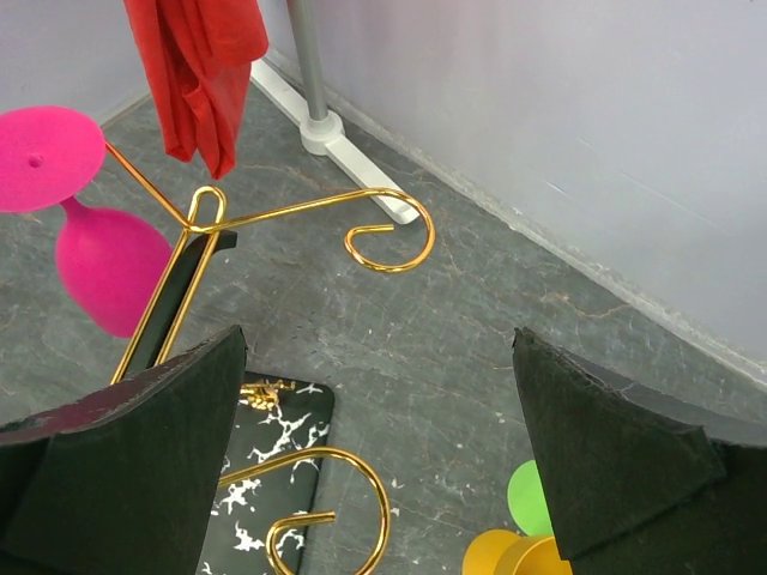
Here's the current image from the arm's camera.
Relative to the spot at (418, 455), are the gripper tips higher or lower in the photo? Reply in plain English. In the photo, the gripper tips appear higher than the spot at (418, 455).
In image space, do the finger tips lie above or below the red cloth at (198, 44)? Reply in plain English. The finger tips appear below the red cloth at (198, 44) in the photo.
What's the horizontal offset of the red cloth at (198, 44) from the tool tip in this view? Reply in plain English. Seen from the wrist camera, the red cloth is offset from the fingertips by 11.9 centimeters left.
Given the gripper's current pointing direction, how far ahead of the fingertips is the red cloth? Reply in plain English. To be level with the red cloth, the gripper must still advance 23.6 centimeters.
